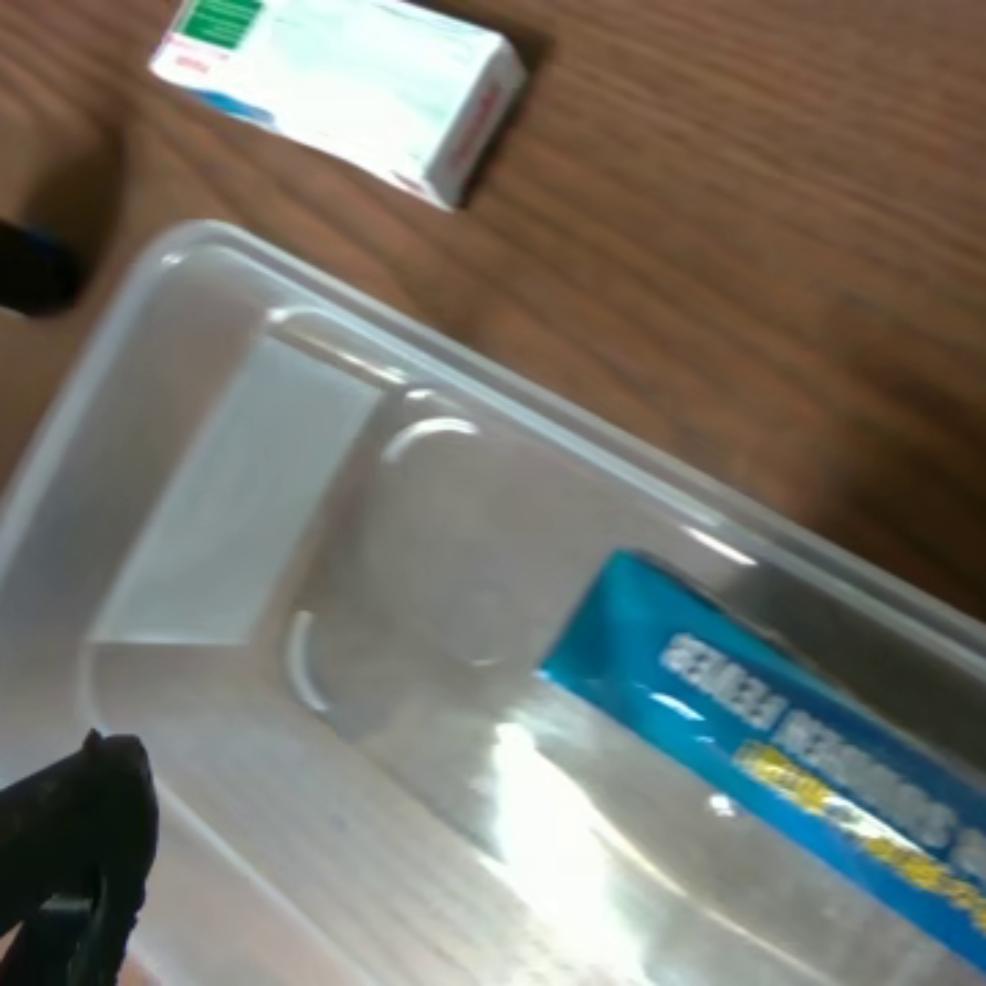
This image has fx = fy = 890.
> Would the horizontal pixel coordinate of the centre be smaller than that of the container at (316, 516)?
No
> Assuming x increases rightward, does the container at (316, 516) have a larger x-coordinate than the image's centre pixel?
No
